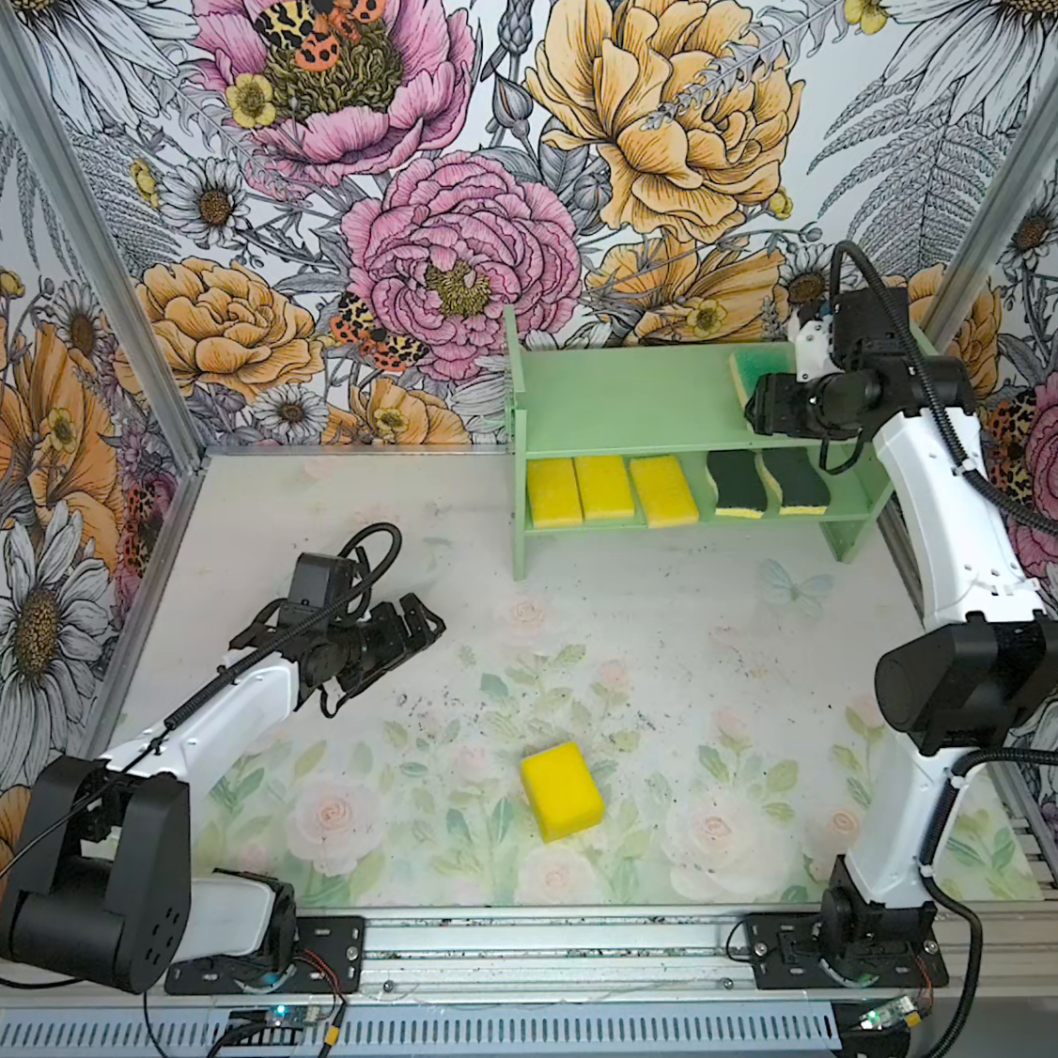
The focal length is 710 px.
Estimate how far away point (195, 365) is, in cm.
115.8
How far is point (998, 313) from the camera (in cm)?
97.8
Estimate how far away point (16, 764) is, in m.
0.82
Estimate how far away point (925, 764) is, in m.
0.57
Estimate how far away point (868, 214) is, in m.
0.97
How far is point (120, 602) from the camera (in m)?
1.07
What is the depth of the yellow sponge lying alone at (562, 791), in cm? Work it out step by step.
Edges: (531, 803), (594, 779)
Real span ≈ 7.9 cm
Apparent span = √((594 - 531)² + (803 - 779)²) = 67 px
Distance = focal length × real span / apparent span = 710 × 7.9 / 67 = 83.7 cm
